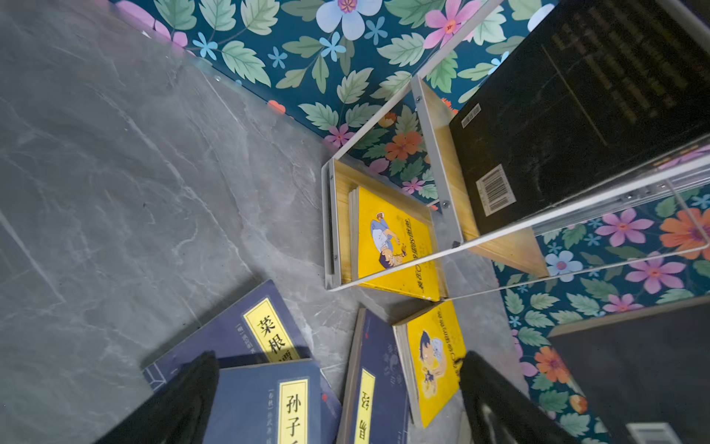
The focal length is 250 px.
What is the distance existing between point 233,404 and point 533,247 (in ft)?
1.446

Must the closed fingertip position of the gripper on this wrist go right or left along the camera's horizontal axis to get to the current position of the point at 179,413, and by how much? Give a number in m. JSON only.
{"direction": "left", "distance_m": 0.046}

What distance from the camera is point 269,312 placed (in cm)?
27.7

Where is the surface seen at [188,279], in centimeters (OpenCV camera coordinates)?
(-15.6, 5.2, 25.4)

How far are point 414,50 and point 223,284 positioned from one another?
0.406 meters

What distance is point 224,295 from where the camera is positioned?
271 mm

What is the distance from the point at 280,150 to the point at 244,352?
27.3 centimetres

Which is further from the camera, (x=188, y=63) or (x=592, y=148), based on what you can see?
(x=188, y=63)

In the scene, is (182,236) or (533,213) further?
(182,236)

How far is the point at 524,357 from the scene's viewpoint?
76.3 cm

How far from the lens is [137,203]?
24.9 cm

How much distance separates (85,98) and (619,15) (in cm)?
45.9

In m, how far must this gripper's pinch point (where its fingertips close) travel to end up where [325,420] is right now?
0.253

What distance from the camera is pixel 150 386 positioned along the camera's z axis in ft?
0.685

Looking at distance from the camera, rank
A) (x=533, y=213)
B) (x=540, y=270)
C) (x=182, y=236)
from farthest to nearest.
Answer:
(x=540, y=270)
(x=182, y=236)
(x=533, y=213)

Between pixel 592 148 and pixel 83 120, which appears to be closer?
pixel 592 148

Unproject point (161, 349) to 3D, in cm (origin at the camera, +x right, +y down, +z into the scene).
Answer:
(-16.1, 10.4, 22.3)

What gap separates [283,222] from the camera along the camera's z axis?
353 millimetres

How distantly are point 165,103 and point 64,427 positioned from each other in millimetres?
304

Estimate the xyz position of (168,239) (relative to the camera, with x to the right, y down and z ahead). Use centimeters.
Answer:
(-17.7, 1.4, 25.5)

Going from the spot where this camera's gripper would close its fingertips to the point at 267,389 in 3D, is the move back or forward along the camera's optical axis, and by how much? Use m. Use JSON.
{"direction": "forward", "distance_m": 0.151}

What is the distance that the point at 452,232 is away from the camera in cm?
22.0

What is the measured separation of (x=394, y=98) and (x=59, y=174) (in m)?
0.353

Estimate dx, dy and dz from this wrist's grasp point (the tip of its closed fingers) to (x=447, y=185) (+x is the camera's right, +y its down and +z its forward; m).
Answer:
(0.101, -0.086, 0.140)

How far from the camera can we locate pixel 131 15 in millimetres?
327

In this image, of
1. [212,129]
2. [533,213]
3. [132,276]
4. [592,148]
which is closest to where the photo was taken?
[592,148]

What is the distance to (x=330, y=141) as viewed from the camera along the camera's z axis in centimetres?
51.3
